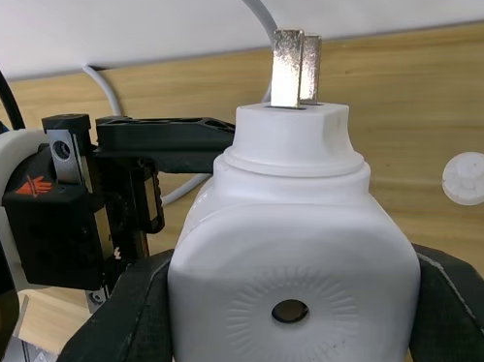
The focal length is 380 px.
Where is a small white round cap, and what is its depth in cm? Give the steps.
Location: (469, 177)
Endpoints: (470, 152), (470, 205)
Size in pixels = 205 - 152 = 53 px
Real size ≈ 3.1 cm
Depth = focal length × real size / size in pixels = 380 × 3.1 / 53 = 22.2 cm
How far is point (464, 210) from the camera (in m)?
0.23
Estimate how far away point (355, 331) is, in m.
0.08
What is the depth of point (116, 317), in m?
0.07
